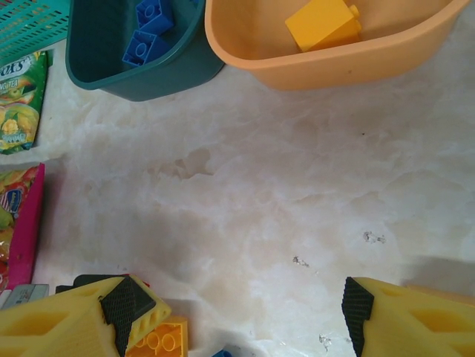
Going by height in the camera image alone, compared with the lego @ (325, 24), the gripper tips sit lower.
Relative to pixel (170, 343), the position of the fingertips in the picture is higher.
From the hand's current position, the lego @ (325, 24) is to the right.
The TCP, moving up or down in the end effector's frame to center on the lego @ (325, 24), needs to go 8.3 cm up.
